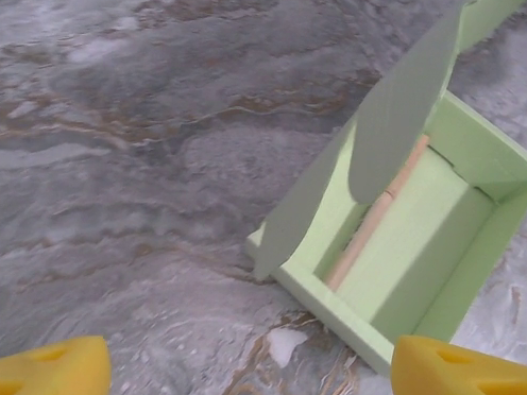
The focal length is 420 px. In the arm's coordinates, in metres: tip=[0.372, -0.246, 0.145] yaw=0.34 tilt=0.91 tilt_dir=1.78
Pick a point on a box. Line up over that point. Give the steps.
Box: at (430, 225)
Going straight down, the gripper lands at: (211, 385)
Error right in the picture ≈ 0.136 m
Error up in the picture ≈ 0.093 m
Picture right, in the arm's axes = (cos(yaw), sin(yaw)) = (cos(0.34), sin(0.34)) = (0.943, 0.333)
Picture up, in the arm's axes = (-sin(yaw), cos(yaw)) = (-0.333, 0.943)
Move = error right × picture right + error up × picture up = 0.136 × (0.943, 0.333) + 0.093 × (-0.333, 0.943) = (0.097, 0.133) m
New position = tip + move = (0.372, -0.246) + (0.097, 0.133) = (0.469, -0.113) m
Length of the move = √(0.097² + 0.133²) = 0.165 m
Lined up already (within 0.02 m)? 0.165 ≥ 0.02, so no
